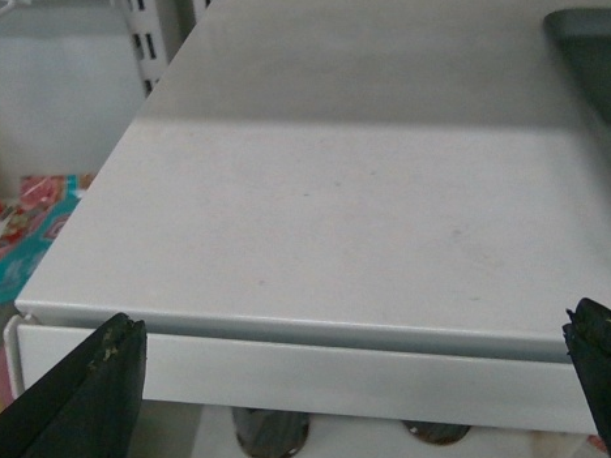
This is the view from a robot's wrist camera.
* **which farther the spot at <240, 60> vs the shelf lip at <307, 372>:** the spot at <240, 60>
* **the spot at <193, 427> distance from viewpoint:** 0.49 m
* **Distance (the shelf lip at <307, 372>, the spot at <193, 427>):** 0.33 m
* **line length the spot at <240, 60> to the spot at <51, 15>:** 0.23 m
